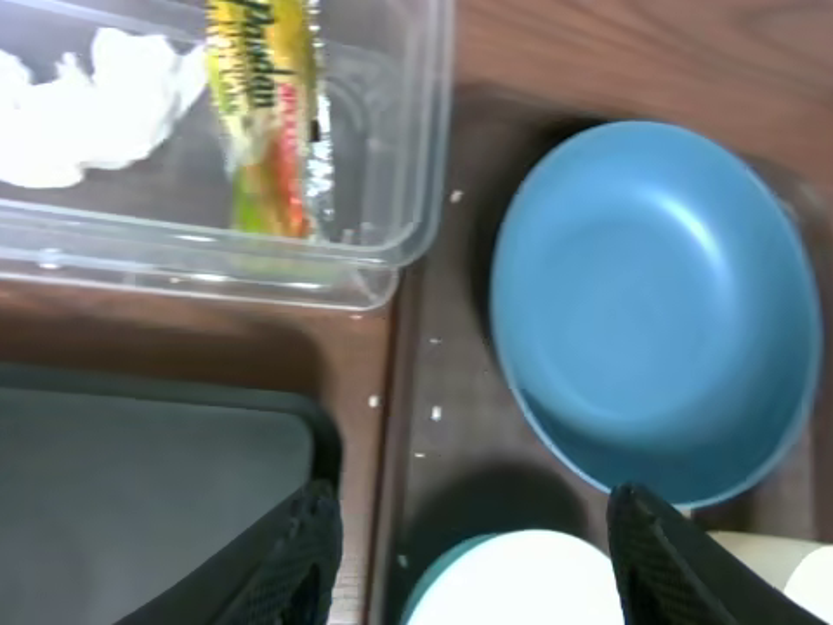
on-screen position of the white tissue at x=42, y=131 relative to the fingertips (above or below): above
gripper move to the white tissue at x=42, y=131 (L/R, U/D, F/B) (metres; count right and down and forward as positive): -0.172, -0.039, 0.162
